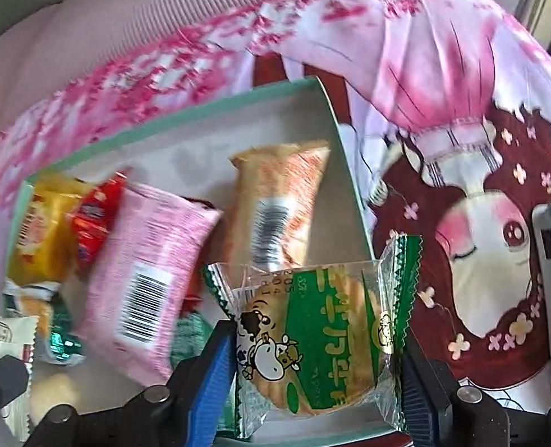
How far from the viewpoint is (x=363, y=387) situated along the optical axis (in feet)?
0.305

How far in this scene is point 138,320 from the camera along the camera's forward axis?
15.6 cm

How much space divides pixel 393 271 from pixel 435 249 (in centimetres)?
10.9

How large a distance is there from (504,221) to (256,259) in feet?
0.531

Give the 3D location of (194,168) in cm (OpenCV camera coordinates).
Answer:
(-6.3, -4.2, 25.8)

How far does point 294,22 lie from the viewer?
12.36 inches

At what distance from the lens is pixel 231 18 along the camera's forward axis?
13.36 inches

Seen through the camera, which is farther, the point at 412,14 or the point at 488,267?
the point at 412,14

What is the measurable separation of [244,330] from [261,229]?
0.272 ft

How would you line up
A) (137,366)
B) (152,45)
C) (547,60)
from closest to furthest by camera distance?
(137,366) < (547,60) < (152,45)

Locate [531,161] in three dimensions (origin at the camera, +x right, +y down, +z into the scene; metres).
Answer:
(0.189, -0.049, 0.203)

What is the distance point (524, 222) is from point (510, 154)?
2.08 inches

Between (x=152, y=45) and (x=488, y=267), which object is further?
(x=152, y=45)

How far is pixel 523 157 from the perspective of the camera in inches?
8.05

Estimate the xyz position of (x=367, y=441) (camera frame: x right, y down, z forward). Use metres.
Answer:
(0.048, 0.120, 0.158)

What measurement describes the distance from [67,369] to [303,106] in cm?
26.7

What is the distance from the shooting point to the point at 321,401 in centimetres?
9.4

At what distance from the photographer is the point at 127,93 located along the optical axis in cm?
32.5

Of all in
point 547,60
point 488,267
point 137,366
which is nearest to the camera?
point 137,366

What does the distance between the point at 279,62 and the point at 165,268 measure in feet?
0.713

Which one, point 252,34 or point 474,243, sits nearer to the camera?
point 474,243

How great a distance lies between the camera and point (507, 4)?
391mm

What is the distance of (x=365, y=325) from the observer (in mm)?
98
